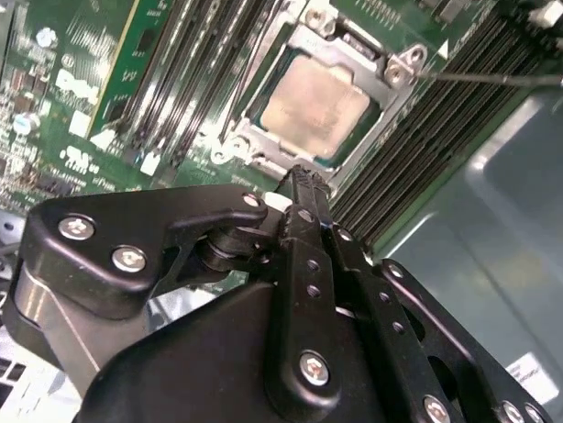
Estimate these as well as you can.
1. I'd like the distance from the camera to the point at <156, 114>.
Around 178 millimeters.
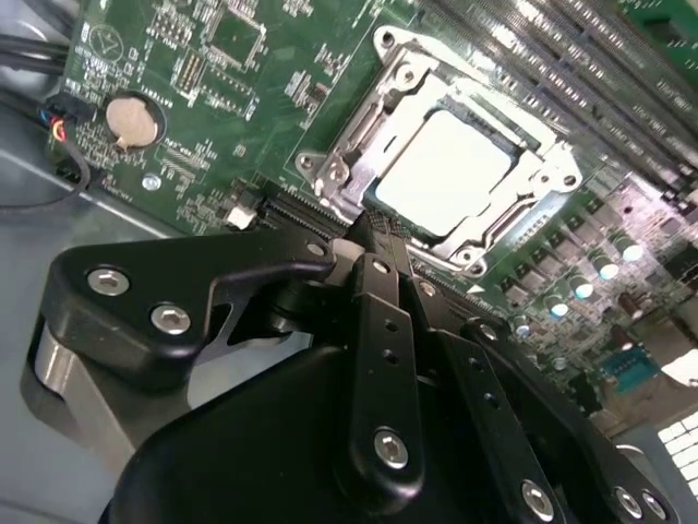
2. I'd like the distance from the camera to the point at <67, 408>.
Around 75 millimeters.
